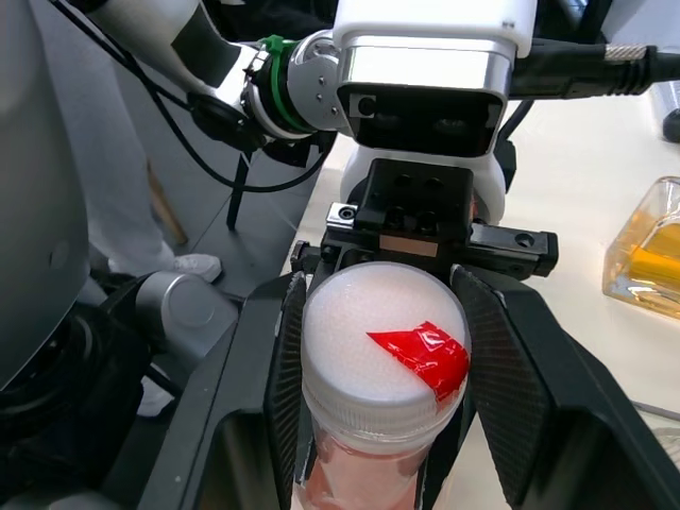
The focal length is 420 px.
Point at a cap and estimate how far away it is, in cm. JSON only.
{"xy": [380, 393], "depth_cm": 7.6}
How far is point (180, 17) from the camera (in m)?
0.270
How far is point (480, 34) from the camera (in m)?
0.086
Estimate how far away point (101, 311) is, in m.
0.402
